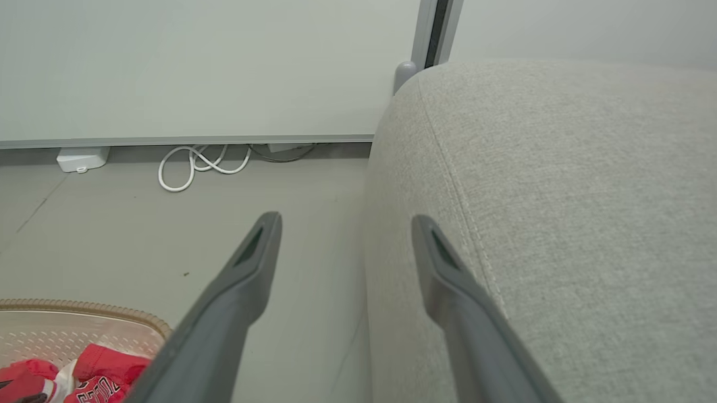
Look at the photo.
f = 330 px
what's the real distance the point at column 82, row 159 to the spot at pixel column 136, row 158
4.1 in.
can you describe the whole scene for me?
the gripper is pointed at a pale floor, with a big piece of light grey fabric-covered furniture on the right. a basket holding red and white fabric items sits at the bottom left. at the back there's a white panel with a loose white cable lying on the floor by its lower edge.
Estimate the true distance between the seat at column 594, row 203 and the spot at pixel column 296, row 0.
21.2 in.
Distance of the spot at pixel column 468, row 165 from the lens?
9.1 in.
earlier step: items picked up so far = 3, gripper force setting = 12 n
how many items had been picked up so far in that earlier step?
3 items had been picked up so far.
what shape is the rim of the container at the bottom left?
curved, with rounded corners
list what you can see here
basket with red fabric, white cable, dark cable, small white box-like thing, grey upholstered furniture, white panel, gripper fingers
